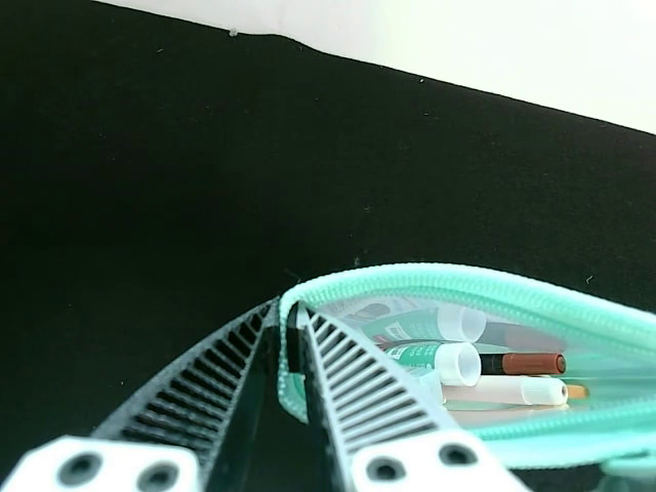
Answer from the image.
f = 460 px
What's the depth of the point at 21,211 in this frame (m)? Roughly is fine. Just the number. 0.25
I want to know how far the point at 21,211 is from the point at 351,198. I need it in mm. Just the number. 176
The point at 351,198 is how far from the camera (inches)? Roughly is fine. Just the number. 11
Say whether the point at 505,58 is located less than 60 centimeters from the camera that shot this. yes
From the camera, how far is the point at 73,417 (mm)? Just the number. 234
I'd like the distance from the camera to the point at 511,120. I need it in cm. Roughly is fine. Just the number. 28
